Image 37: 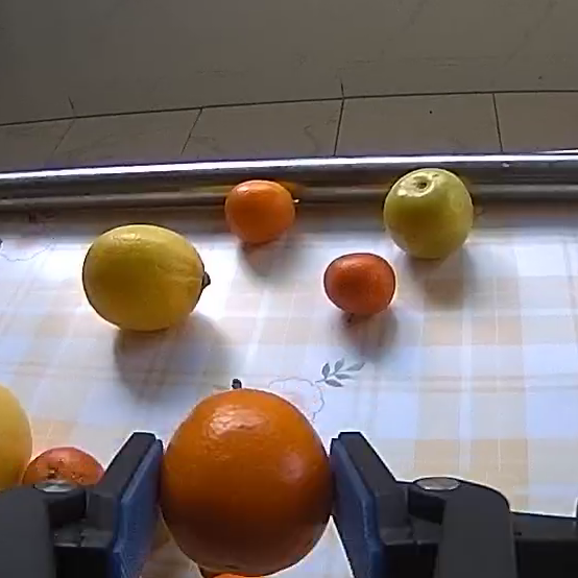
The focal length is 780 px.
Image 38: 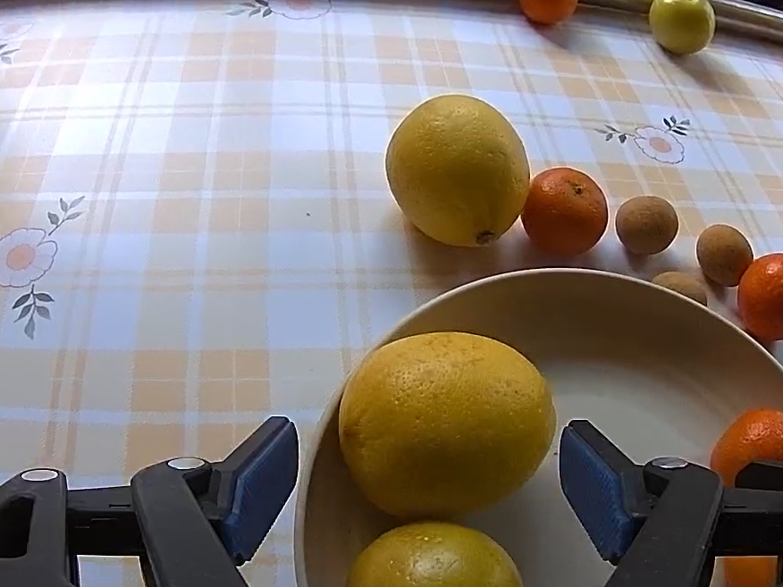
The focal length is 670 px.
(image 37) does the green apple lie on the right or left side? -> Right.
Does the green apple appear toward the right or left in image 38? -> Right.
